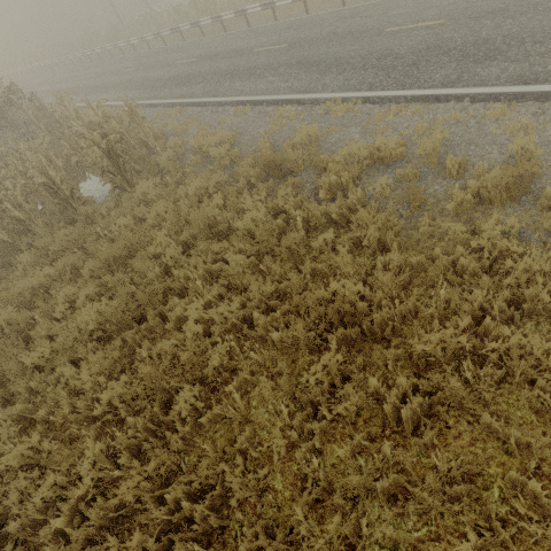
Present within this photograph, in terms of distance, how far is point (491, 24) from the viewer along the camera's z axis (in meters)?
8.57

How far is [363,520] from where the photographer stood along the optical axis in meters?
3.20

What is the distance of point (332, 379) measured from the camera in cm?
439

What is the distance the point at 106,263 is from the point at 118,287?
5.93 ft

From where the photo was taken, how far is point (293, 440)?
411 centimetres

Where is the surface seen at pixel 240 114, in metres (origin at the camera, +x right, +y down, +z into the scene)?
(-1.03, -4.89, 11.17)

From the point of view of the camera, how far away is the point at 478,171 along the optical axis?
5.58m

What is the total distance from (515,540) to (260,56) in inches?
601

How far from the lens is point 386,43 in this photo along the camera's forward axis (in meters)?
10.2

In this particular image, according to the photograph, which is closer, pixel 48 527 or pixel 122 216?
pixel 48 527

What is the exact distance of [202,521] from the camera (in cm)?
377

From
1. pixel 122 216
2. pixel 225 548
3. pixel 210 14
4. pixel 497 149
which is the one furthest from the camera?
pixel 210 14

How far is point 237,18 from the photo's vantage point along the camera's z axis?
21.5 m

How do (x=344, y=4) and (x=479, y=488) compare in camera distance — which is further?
(x=344, y=4)

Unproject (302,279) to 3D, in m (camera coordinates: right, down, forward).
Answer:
(0.42, 0.06, 5.54)

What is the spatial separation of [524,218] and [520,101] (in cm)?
315

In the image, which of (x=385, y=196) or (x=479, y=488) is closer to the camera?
(x=479, y=488)

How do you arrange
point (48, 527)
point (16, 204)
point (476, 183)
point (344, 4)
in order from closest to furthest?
point (48, 527), point (476, 183), point (16, 204), point (344, 4)

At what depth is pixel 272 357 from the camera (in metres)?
5.04

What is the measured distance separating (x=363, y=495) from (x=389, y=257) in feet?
9.63

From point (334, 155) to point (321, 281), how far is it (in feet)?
10.3
